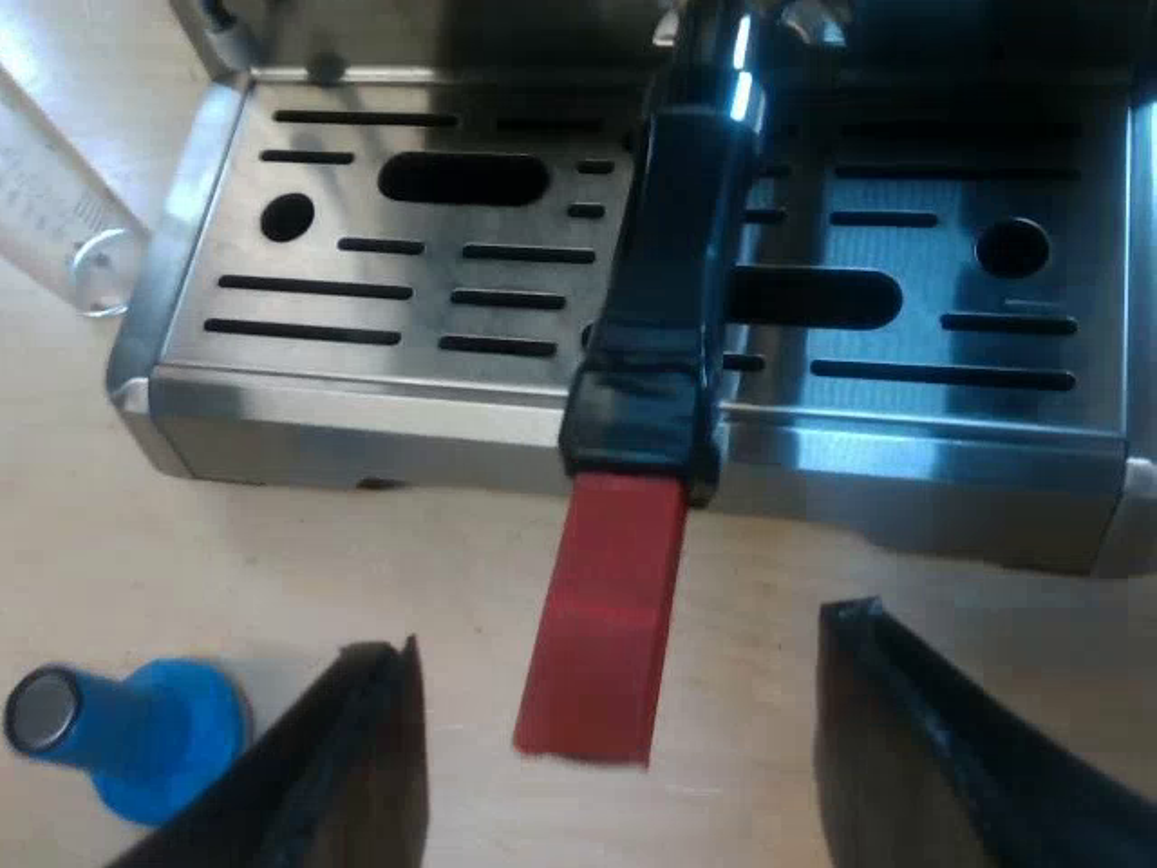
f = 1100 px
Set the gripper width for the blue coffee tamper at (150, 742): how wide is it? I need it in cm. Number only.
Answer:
7.0
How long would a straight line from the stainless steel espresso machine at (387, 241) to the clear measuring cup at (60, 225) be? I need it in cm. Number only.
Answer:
12.6
